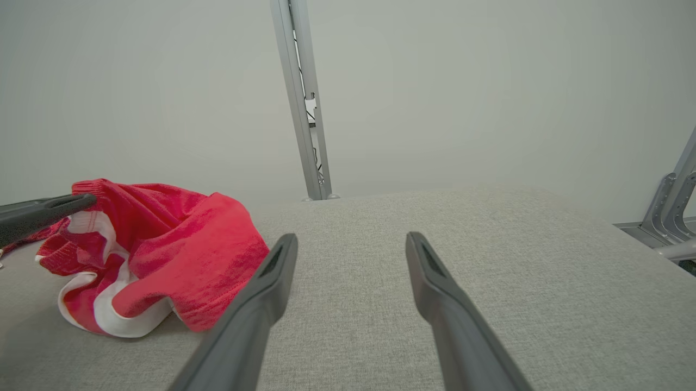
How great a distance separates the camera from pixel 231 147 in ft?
2.21

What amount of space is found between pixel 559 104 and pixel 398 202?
1.803 feet

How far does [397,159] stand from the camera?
70.5cm

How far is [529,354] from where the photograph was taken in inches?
6.89

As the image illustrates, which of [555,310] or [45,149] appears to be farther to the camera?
[45,149]

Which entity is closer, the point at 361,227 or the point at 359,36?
the point at 361,227

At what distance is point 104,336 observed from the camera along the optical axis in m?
0.22

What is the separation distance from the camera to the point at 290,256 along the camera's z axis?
3.76 inches

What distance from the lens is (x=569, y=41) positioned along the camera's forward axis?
565 millimetres

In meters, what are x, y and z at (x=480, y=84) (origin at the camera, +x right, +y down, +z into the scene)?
(0.308, -0.305, 0.615)

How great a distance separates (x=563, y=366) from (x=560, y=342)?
1.9cm

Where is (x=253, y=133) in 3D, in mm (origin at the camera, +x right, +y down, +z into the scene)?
(-230, -205, 659)

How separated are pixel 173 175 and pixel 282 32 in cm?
45.1

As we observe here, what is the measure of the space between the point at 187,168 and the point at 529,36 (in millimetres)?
863

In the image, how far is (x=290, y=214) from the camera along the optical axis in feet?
1.32

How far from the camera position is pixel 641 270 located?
228 millimetres

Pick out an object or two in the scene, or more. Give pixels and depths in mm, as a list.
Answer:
- garment (180, 256): 199 mm
- metal frame post (305, 108): 645 mm

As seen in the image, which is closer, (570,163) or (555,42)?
(555,42)
